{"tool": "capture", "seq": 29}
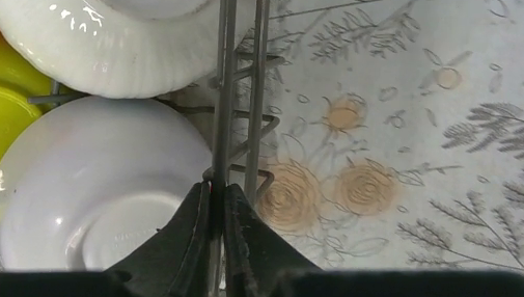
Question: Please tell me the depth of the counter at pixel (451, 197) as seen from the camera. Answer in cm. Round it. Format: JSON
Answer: {"value_cm": 22}

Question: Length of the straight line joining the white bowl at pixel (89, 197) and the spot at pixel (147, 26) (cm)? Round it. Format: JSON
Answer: {"value_cm": 6}

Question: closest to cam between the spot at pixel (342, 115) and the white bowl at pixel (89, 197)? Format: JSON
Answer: {"value": "white bowl at pixel (89, 197)"}

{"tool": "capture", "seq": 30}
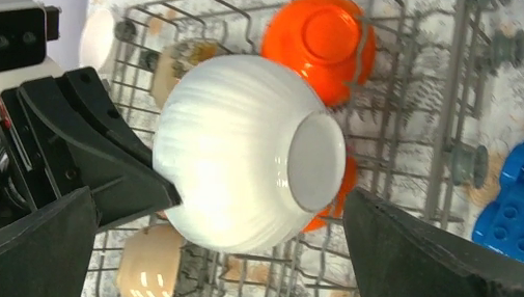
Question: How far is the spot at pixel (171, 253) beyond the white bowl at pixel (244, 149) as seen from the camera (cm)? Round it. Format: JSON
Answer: {"value_cm": 28}

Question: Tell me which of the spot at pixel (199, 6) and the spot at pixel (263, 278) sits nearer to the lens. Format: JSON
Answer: {"value": "spot at pixel (263, 278)"}

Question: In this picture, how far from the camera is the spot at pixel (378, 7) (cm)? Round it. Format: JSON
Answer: {"value_cm": 46}

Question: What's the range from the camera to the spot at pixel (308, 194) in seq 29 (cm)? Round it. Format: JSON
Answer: {"value_cm": 24}

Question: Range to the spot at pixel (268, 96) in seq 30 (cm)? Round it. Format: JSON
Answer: {"value_cm": 23}

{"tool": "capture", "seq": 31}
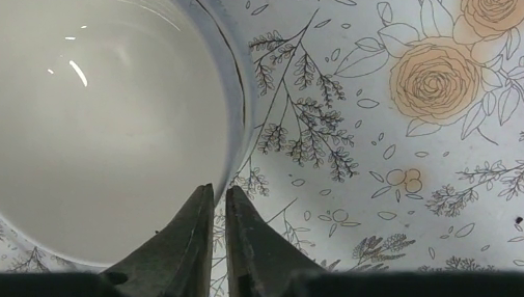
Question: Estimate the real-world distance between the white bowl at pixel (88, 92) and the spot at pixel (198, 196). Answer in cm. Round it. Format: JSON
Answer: {"value_cm": 10}

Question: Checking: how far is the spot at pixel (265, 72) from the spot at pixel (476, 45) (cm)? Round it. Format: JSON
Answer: {"value_cm": 10}

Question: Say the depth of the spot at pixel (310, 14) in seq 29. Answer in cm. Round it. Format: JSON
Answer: {"value_cm": 21}

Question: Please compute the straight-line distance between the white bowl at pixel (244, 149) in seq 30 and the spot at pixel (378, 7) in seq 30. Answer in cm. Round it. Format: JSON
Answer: {"value_cm": 31}

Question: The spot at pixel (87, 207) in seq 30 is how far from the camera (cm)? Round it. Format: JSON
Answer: {"value_cm": 13}

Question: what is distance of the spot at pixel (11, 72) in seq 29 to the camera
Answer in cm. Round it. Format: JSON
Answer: {"value_cm": 18}

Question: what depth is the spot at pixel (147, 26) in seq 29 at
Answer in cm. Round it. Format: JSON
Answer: {"value_cm": 15}

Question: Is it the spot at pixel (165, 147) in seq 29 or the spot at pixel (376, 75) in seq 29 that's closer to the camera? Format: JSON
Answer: {"value": "spot at pixel (165, 147) in seq 29"}

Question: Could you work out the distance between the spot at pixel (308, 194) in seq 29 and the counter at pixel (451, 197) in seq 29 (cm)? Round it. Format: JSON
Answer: {"value_cm": 7}

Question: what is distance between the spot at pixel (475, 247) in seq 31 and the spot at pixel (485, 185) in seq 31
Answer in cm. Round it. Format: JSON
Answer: {"value_cm": 4}

